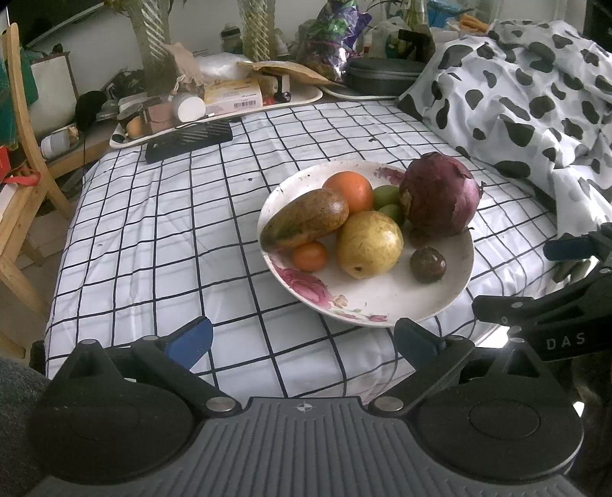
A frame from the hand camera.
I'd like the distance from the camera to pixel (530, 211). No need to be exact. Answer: Approx. 31 centimetres.
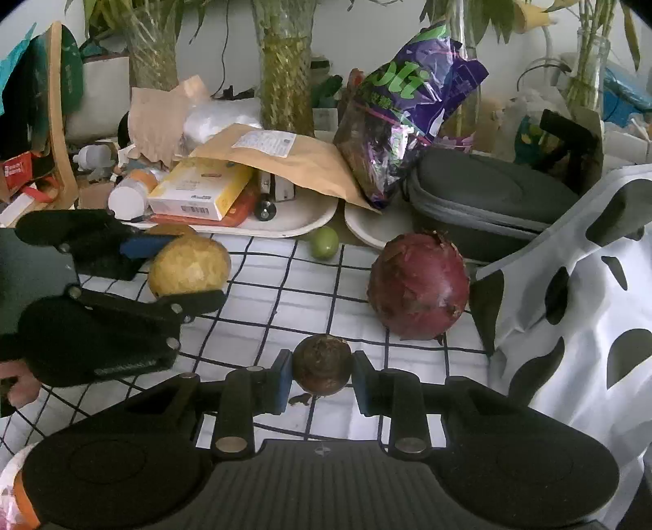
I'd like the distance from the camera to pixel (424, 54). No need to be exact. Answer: Approx. 23 centimetres.
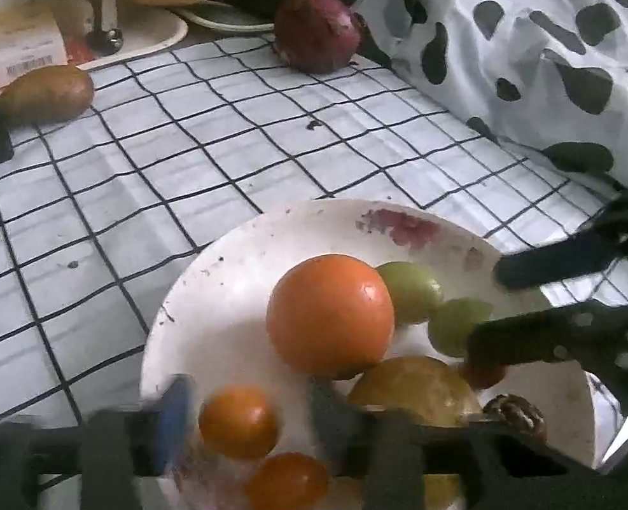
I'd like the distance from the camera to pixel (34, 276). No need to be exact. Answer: Approx. 22 centimetres.
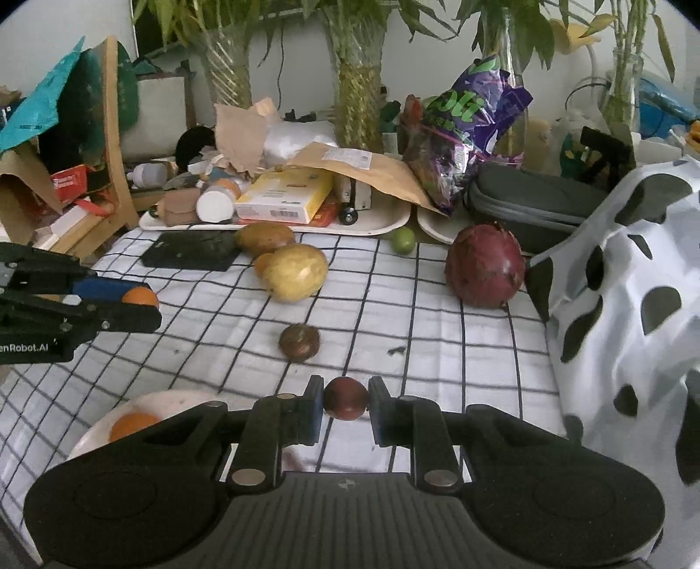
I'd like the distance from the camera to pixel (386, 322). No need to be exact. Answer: Approx. 29 centimetres.
